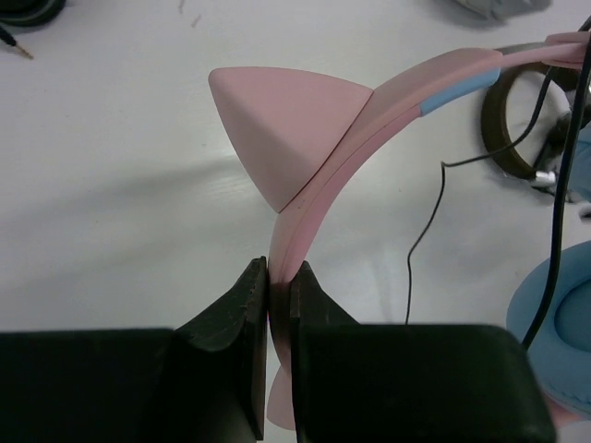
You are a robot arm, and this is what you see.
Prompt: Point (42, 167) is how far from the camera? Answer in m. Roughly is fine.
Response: 0.28 m

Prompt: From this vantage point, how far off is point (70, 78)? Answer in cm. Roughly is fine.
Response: 28 cm

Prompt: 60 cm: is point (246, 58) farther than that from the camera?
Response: no

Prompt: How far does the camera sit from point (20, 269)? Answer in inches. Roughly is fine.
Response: 11 in

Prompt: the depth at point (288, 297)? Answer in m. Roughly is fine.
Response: 0.12 m

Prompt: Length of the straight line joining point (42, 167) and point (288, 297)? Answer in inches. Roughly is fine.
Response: 10 in

